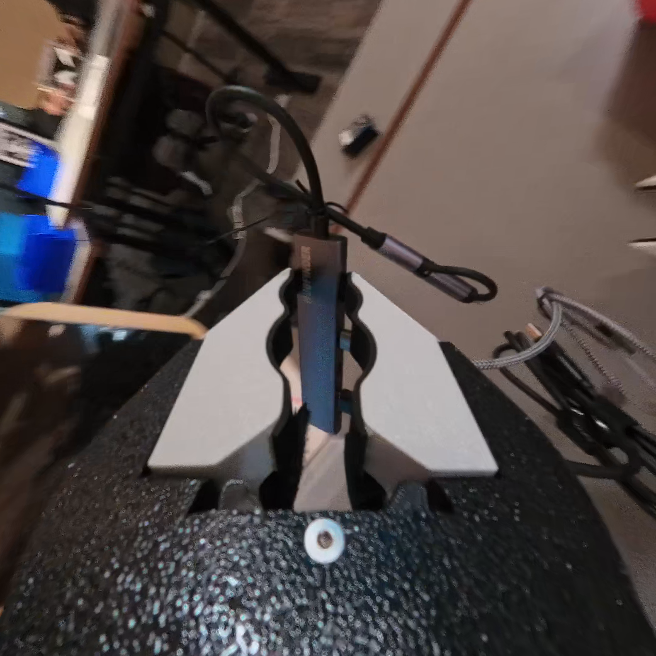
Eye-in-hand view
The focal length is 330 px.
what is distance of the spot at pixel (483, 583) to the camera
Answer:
I'd say 4.8 centimetres.
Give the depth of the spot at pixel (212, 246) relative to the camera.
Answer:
Close to 204.9 centimetres.
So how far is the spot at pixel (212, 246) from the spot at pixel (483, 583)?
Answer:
Best guess: 220.6 centimetres.
